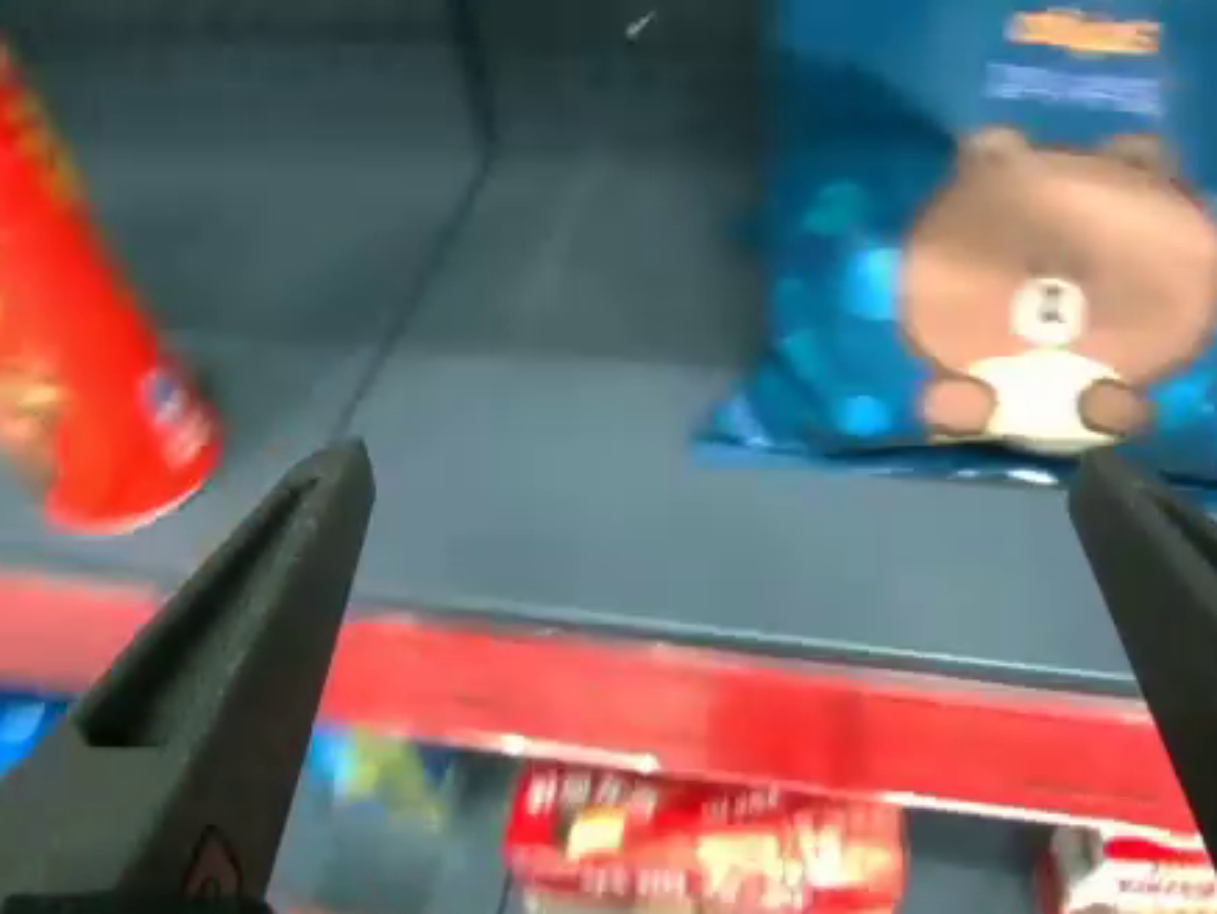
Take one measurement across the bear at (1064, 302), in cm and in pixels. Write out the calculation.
Real span ≈ 8.8 cm
Edge pixels: (1058, 453), (1072, 152)
Span in pixels = sqrt((1072 - 1058)^2 + (453 - 152)^2) = 301 px
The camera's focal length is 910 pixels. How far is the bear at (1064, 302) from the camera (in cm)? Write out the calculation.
Distance = focal length * real span / span in pixels = 910 * 8.8 / 301 = 26.6 cm
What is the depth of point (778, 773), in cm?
29.1
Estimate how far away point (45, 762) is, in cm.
7.3
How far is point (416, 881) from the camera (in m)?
0.621
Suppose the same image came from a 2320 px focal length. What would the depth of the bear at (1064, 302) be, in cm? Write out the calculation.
Distance = focal length * real span / span in pixels = 2320 * 8.8 / 301 = 67.8 cm
